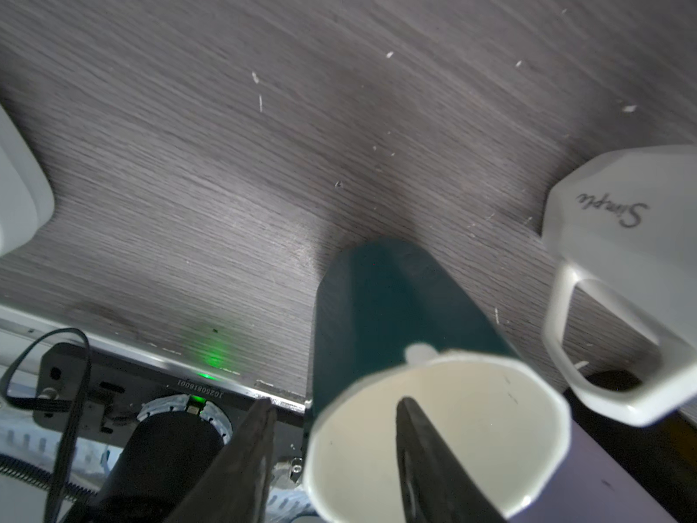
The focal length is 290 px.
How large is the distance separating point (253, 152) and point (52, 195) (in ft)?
0.368

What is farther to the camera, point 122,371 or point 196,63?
point 122,371

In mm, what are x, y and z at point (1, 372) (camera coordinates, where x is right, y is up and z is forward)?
(-239, -72, 191)

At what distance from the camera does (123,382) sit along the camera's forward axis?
0.194 meters

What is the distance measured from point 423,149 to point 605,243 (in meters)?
0.096

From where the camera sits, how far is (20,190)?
0.130 metres

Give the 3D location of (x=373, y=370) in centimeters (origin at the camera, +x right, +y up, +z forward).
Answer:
(0.7, -2.8, 8.1)

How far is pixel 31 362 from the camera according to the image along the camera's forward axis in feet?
0.618

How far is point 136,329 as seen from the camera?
0.630ft

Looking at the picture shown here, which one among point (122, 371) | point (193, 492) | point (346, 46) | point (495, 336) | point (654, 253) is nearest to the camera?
point (193, 492)

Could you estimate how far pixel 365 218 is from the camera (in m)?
0.179

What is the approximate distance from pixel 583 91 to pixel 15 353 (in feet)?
1.256

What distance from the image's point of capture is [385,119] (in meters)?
0.157

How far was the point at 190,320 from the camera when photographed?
0.194 metres

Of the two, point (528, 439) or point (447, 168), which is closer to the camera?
point (528, 439)

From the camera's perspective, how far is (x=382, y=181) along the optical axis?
171 mm

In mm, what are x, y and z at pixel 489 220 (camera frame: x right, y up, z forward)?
(89, 25, 189)

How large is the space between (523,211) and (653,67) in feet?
0.301

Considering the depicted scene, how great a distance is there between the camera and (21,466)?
8.24 inches

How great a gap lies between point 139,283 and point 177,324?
0.035 m

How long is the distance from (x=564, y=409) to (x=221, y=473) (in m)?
0.095

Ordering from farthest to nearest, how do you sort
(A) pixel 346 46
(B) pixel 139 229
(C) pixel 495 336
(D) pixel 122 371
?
1. (D) pixel 122 371
2. (B) pixel 139 229
3. (A) pixel 346 46
4. (C) pixel 495 336

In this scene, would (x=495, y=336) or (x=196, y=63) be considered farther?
(x=196, y=63)
